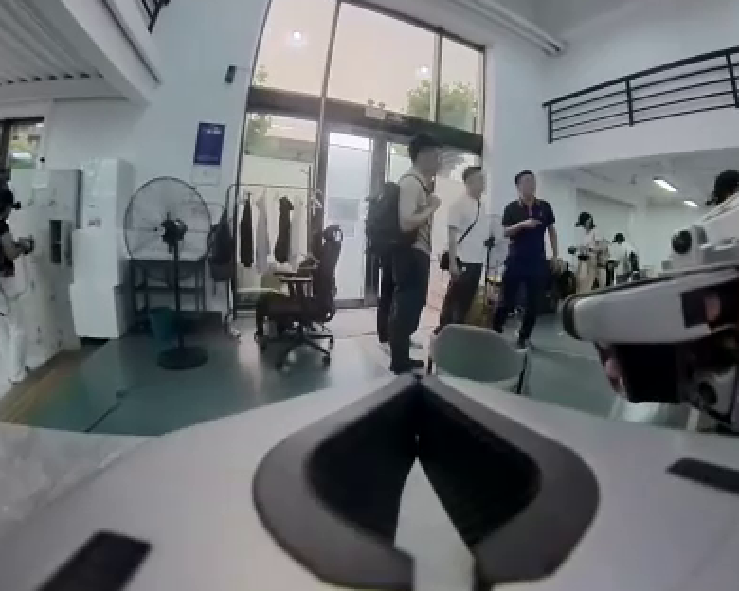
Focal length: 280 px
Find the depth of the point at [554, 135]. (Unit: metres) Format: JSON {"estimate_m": 3.77}
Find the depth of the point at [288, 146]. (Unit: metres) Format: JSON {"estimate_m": 3.10}
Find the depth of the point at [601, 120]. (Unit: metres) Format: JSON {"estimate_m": 2.96}
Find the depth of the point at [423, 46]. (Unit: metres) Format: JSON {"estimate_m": 3.26}
